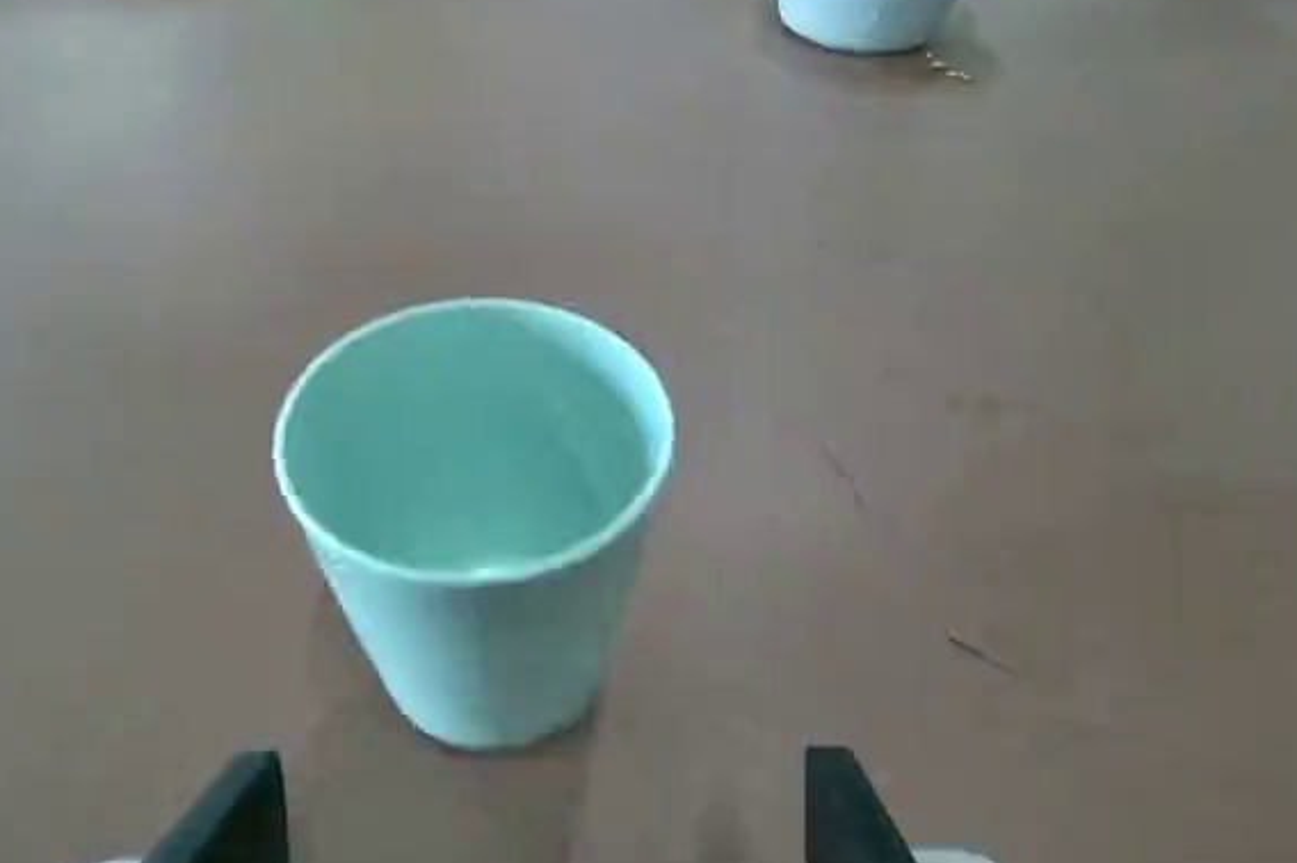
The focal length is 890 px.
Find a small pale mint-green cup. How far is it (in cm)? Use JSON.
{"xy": [473, 450], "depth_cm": 22.1}
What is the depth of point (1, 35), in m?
0.495
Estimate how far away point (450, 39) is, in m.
0.517
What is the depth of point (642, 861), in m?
0.192
